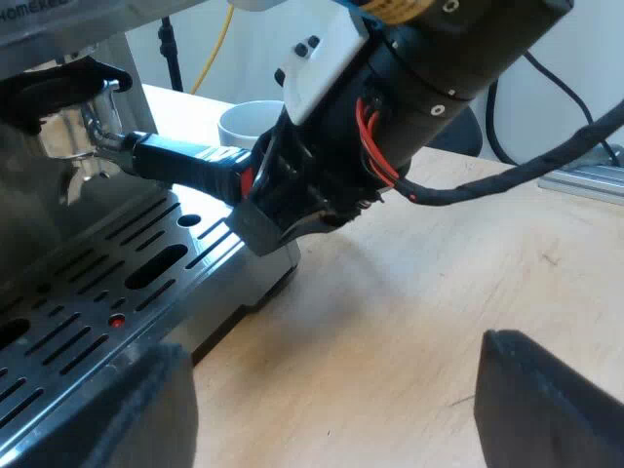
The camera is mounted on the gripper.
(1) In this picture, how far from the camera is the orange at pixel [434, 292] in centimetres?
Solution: Not found
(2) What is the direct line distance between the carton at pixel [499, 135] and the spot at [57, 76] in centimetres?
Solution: No carton in view
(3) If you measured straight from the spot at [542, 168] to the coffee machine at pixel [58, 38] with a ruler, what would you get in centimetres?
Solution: 22.1
